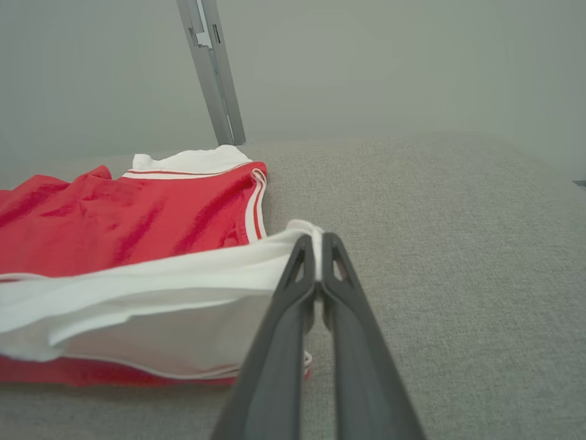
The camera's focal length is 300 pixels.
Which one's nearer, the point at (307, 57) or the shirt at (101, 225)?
The shirt at (101, 225), by the look of it.

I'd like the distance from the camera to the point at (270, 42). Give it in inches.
Maybe 24.9 in.

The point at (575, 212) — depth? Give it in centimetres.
Roughly 25.8 cm.

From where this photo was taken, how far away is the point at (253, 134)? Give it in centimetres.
Approximately 76.6 cm.

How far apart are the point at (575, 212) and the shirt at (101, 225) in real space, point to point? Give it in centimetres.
42.9 cm

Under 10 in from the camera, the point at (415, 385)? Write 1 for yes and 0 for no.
1

